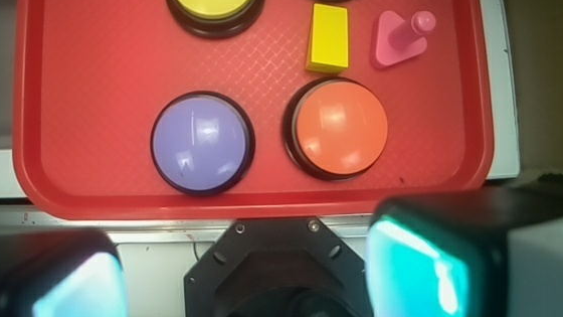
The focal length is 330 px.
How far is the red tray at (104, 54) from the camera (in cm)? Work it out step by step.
Actual size ≈ 40.1 cm
Opposite edges: (17, 51), (484, 51)
Apparent size = 484 − 17 = 467 px
Depth = focal length × actual size / apparent size = 330 × 40.1 / 467 = 28.3 cm
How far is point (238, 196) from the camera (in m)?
0.276
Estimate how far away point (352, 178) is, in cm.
28.2
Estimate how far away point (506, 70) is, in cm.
30.0
